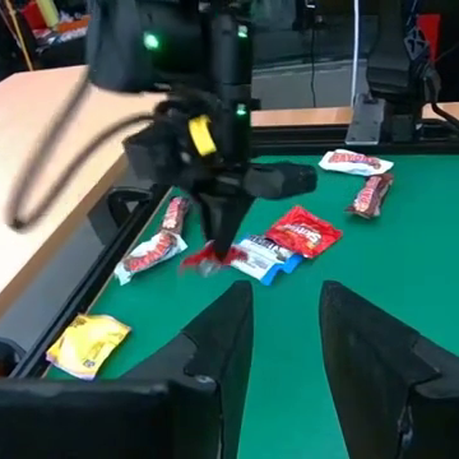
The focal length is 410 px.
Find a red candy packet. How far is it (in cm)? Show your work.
Pixel: (301, 233)
Endpoints: (279, 219), (327, 247)
Apparent span = √((327 - 279)² + (247 - 219)²) = 56 px
Actual span ≈ 7.5 cm
Distance = focal length × actual span / apparent span = 410 × 7.5 / 56 = 54.9 cm
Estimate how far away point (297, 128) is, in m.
0.752
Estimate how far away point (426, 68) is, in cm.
55.6
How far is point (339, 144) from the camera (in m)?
0.672
